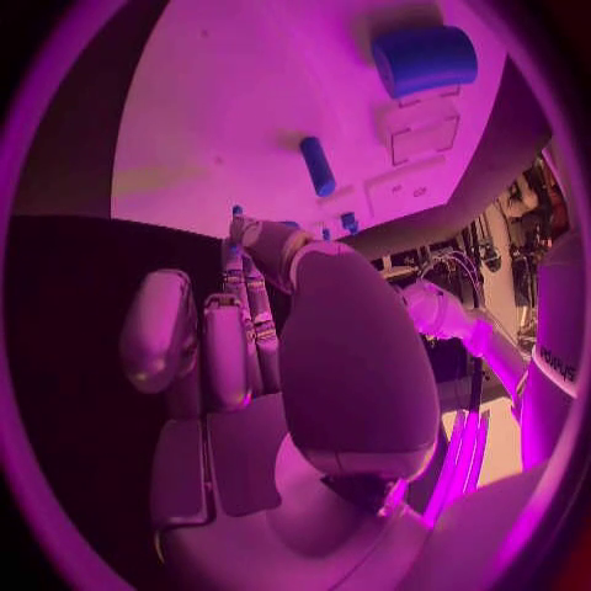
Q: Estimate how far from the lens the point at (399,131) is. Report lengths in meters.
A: 0.092m, roughly.
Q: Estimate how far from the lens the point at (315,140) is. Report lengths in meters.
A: 0.111m, roughly.
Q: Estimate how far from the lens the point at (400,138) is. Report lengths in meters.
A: 0.096m, roughly.
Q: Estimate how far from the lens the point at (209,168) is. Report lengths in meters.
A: 0.120m, roughly.
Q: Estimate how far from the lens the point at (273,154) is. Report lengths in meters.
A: 0.126m, roughly.
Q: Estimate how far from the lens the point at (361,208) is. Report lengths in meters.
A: 0.238m, roughly.
